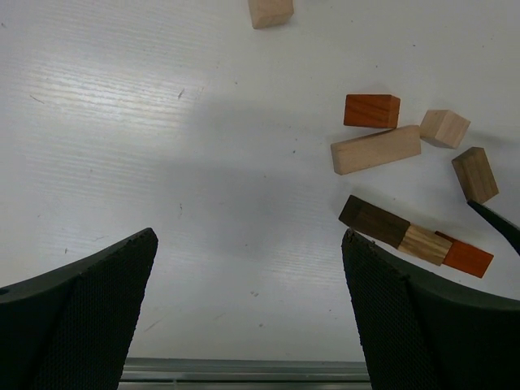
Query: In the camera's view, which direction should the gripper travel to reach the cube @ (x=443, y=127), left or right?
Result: right
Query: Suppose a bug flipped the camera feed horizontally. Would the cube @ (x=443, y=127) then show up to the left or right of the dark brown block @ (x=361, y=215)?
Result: left
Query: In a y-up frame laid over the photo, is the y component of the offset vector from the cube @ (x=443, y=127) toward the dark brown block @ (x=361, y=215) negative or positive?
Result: negative
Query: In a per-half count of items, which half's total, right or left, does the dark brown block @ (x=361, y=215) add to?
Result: right
